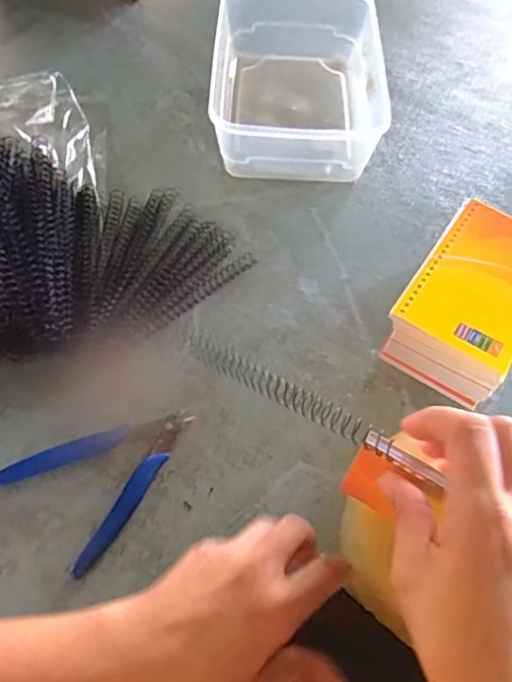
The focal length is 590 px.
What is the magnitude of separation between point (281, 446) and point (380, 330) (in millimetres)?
127

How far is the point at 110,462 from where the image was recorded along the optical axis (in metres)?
0.406

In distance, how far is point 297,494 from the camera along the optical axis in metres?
0.399

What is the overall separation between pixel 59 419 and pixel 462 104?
52.8 cm

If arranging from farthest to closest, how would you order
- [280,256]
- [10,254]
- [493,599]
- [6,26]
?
1. [6,26]
2. [280,256]
3. [10,254]
4. [493,599]

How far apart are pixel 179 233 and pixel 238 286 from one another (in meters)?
0.074

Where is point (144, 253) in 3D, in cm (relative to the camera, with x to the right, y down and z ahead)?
(-9.3, -7.3, 49.1)

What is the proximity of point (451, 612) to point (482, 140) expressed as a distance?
51.9 centimetres

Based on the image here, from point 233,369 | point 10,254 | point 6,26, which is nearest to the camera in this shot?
point 10,254

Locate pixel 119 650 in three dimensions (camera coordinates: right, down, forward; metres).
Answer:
(-0.061, 0.139, 0.269)

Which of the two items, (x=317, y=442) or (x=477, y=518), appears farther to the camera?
(x=317, y=442)

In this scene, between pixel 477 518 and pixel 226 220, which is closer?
pixel 477 518

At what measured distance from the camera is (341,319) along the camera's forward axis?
47.7 cm

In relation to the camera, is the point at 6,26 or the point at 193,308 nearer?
the point at 193,308

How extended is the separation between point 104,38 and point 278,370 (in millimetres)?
475

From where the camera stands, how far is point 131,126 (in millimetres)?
592

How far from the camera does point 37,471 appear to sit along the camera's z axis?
40.1 centimetres

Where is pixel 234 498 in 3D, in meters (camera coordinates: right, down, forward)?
(-0.015, 0.106, 0.399)

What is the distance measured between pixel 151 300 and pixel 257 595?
0.834 ft

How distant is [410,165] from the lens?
1.890ft

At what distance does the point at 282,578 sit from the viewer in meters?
0.296

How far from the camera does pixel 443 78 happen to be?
0.659 meters

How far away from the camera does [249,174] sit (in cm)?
56.1
